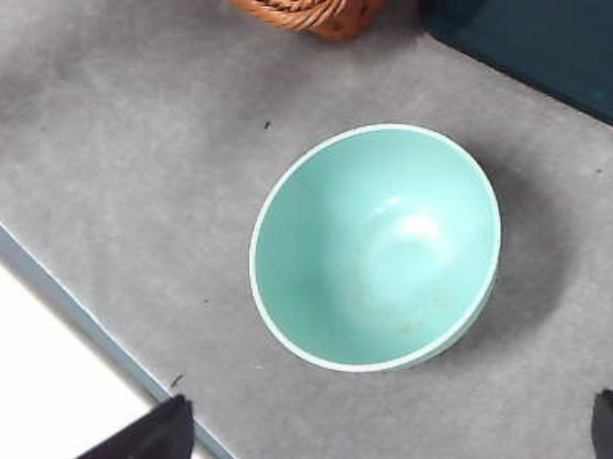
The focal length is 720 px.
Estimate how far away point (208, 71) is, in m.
0.47
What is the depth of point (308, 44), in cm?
45.2
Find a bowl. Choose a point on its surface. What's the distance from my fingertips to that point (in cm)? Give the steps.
Where the fingertips would meet: at (398, 417), depth ≈ 12.3 cm
Bowl: at (377, 232), depth ≈ 38.6 cm
Ahead = object depth - fingertip depth = 38.6 - 12.3 = 26.3 cm
Right of the fingertips ≈ -0.9 cm
Down from the fingertips ≈ -3.5 cm
Total distance = sqrt(ahead^2 + right^2 + down^2) = sqrt(26.3^2 + (-0.9)^2 + (-3.5)^2) = 26.5 cm
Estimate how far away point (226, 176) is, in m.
0.43
